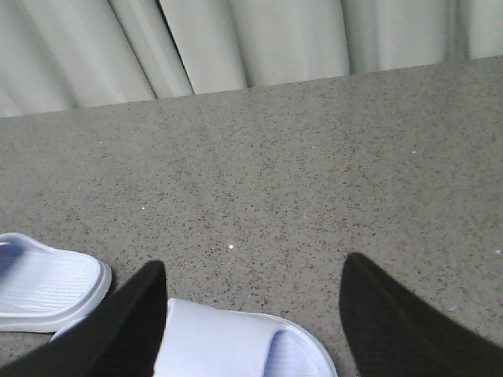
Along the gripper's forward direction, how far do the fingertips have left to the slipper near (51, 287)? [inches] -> 8.9
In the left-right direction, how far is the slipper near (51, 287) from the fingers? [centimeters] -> 19.8 left
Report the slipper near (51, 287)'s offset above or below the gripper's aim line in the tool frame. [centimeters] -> 16.2 down
